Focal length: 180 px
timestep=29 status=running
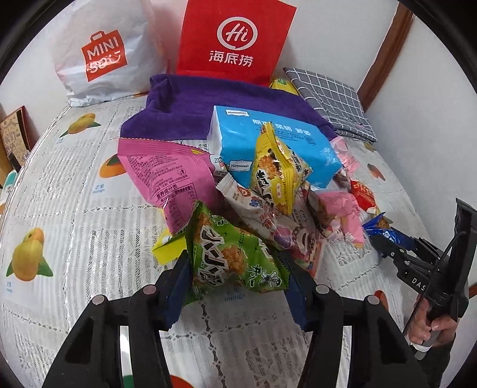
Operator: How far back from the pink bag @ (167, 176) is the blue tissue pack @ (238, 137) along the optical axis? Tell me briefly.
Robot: Looks like 4.5 centimetres.
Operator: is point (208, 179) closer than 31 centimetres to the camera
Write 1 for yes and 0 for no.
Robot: 1
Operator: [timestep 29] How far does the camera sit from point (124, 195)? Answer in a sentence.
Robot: The camera is 16.4 centimetres from point (124, 195).
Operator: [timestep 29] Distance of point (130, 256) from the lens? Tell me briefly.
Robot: Somewhere near 13.3 centimetres.
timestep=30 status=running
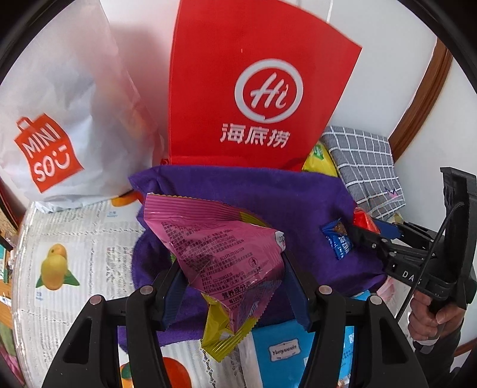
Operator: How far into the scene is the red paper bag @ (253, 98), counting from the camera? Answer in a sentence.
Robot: The red paper bag @ (253, 98) sits about 18.4 centimetres away.
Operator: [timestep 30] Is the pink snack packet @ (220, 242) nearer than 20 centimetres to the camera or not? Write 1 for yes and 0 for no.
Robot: 1
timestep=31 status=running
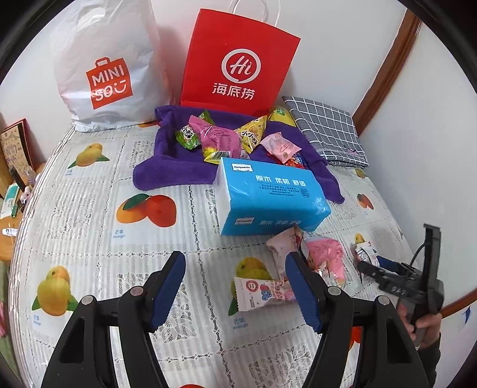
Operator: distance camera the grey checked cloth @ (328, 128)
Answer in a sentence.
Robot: The depth is 50.6 centimetres.
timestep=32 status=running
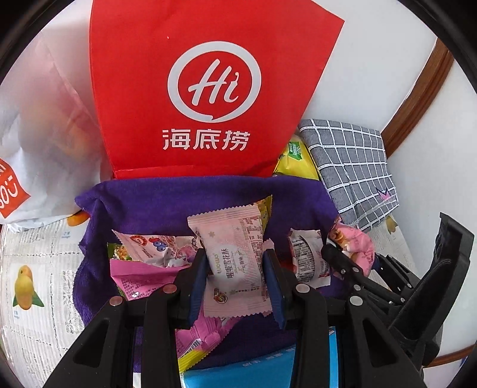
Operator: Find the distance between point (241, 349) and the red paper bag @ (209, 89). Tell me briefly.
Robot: roughly 24.2 centimetres
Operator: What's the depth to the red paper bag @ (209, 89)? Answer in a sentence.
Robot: It's 13.8 centimetres away.
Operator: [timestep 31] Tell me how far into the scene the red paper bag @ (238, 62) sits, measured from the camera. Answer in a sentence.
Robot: It's roughly 29.7 centimetres from the lens.
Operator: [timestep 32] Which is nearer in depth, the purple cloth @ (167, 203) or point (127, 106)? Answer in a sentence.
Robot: Point (127, 106) is closer to the camera.
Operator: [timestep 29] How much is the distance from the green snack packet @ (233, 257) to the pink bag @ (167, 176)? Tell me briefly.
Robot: Just about 7.0 centimetres.
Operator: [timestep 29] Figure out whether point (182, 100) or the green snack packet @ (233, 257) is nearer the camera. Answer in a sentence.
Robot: The closer one is the green snack packet @ (233, 257).
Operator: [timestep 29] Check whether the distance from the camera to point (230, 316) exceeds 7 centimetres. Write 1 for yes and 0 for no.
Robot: 1
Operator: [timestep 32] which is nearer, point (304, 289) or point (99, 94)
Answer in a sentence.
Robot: Point (304, 289) is in front.
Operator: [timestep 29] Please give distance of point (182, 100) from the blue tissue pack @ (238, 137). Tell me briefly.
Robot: ~22.1 centimetres
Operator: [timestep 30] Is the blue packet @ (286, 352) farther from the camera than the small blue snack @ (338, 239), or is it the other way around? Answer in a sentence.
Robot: The small blue snack is the more distant one.
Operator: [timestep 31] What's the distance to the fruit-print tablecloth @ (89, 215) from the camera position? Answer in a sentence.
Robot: Its depth is about 19.0 centimetres.
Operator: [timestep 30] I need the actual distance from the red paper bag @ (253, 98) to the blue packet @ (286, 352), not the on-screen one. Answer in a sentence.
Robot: It's about 25.4 centimetres.
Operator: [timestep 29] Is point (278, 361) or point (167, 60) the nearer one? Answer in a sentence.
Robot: Pretty sure it's point (278, 361).
